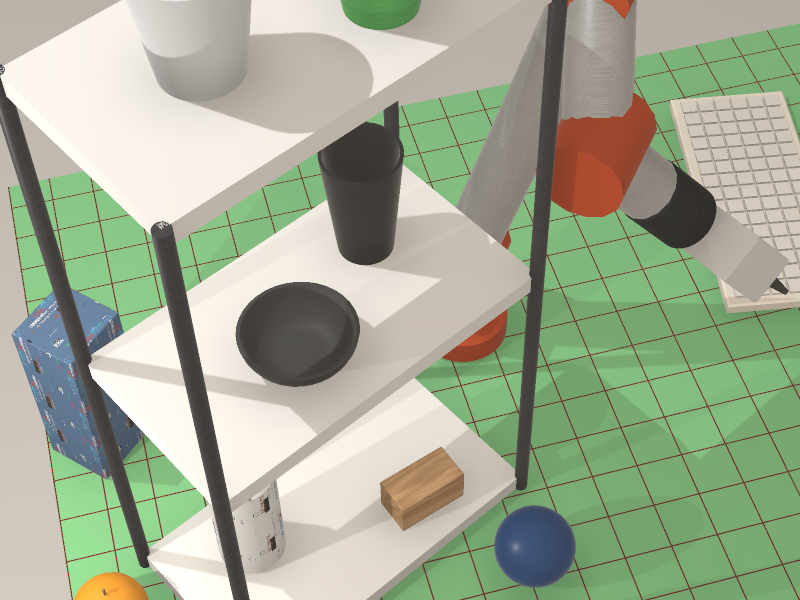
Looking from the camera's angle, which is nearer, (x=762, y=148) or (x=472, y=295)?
(x=472, y=295)

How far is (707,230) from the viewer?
1241 millimetres

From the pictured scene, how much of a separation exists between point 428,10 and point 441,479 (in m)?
0.566

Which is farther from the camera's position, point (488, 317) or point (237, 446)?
point (488, 317)

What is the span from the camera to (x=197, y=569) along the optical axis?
1422 millimetres

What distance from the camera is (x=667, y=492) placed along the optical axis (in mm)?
1481

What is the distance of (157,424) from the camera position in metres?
1.157

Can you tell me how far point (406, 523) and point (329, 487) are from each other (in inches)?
3.42

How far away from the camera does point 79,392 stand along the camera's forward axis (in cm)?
138.7

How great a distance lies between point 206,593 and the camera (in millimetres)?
1406

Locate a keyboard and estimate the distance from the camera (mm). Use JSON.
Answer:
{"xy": [748, 176], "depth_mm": 1704}

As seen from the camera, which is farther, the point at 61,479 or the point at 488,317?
the point at 61,479

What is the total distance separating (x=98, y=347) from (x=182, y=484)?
0.611ft

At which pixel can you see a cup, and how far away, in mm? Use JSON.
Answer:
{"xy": [363, 202], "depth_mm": 1175}

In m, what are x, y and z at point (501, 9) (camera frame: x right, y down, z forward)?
(0.064, -0.182, 0.981)

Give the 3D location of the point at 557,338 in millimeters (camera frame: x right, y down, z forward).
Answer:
(161, 39, 1595)

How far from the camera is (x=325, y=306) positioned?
120.0 cm

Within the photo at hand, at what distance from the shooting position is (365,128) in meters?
1.198

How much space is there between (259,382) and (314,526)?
12.10 inches
